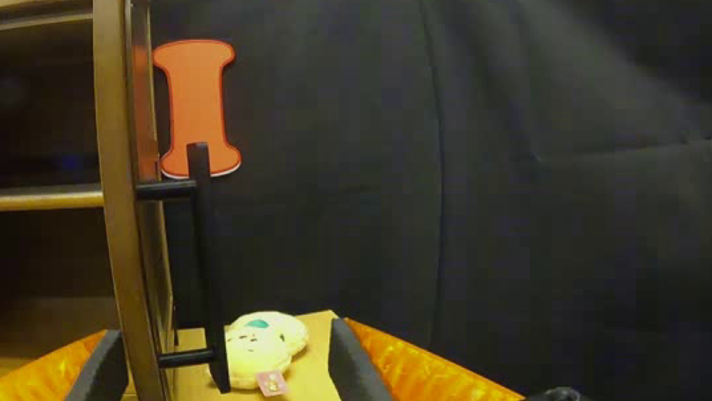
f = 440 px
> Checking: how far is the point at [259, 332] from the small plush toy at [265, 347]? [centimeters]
Around 4.4 centimeters.
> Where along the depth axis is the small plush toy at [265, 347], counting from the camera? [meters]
Around 0.677 meters.
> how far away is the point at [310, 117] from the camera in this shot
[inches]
Around 37.1 inches.
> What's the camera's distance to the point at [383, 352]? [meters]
Around 0.133 meters.
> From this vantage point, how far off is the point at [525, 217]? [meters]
Around 0.881 meters.
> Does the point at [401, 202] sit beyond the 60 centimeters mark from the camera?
Yes.
